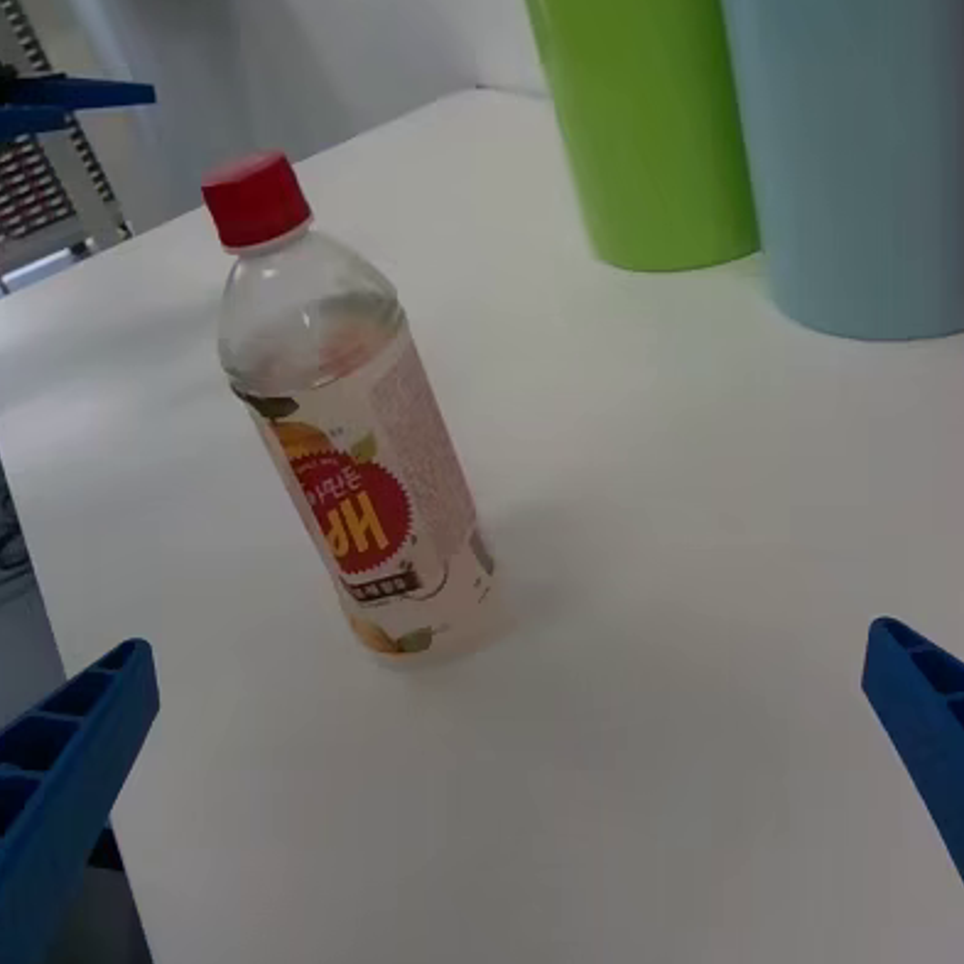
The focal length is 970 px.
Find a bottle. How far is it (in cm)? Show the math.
Pixel: (332, 374)
Edges: (262, 437), (425, 376)
Size in pixels = √((425 − 262)² + (437 − 376)²) = 174 px
Physical size ≈ 6.2 cm
Distance = focal length × physical size ÷ size in pixels = 970 × 6.2 ÷ 174 = 34.6 cm
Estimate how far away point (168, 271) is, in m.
0.862
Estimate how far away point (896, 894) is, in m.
0.272
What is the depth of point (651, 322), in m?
0.572
